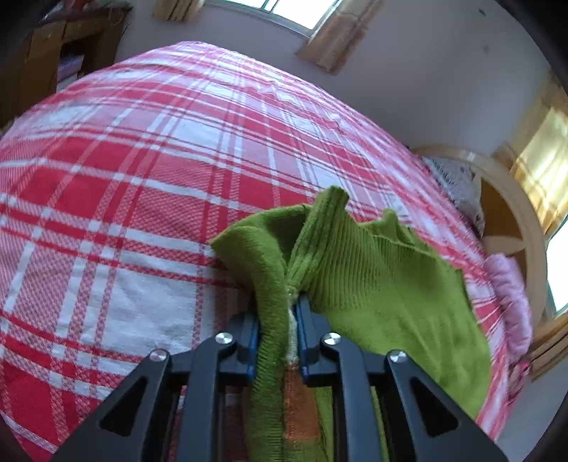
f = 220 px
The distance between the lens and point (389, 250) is 0.177 m.
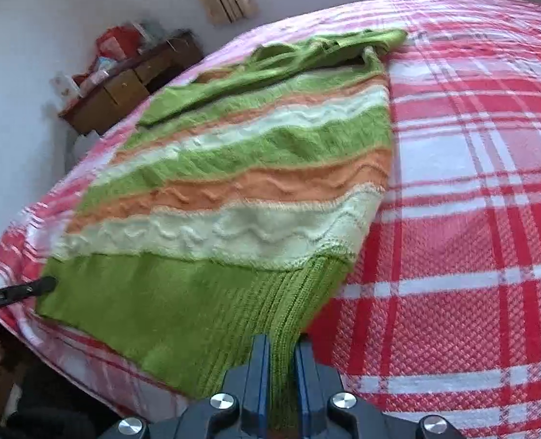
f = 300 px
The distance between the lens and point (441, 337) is 0.084 m.
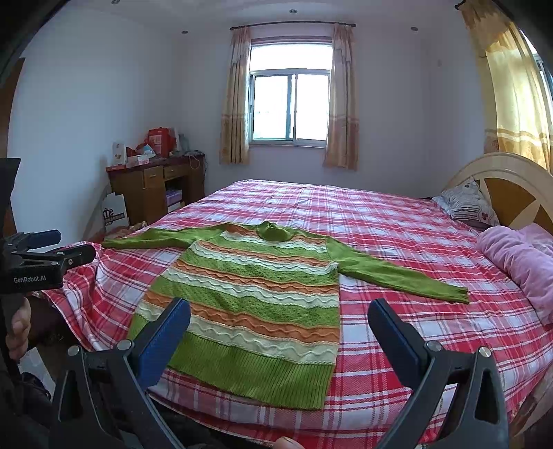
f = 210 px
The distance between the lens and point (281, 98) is 2.067 m.
